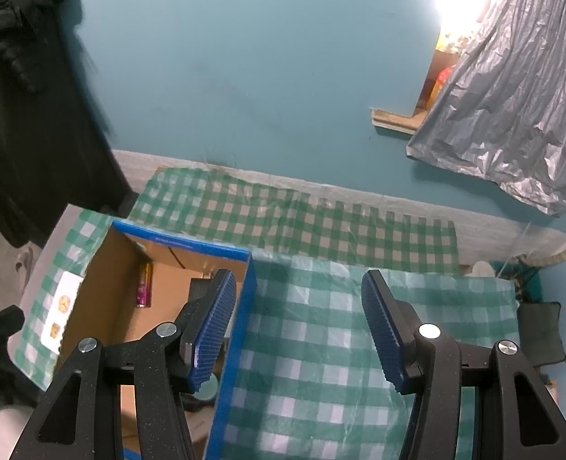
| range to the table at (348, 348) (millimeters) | 391 |
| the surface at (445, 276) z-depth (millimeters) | 441 |
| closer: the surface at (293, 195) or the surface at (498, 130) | surface at (498, 130) |
